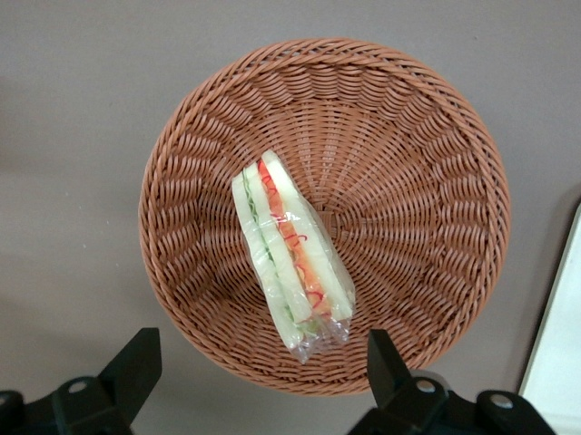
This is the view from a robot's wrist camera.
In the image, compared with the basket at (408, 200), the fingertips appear lower.
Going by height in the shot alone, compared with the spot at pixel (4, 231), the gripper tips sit lower.
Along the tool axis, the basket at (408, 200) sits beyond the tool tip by 0.16 meters.
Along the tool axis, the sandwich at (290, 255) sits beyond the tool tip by 0.08 meters.
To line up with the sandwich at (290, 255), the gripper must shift right.
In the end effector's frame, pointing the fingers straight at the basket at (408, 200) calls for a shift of 0.12 meters to the right and 0.05 meters up.
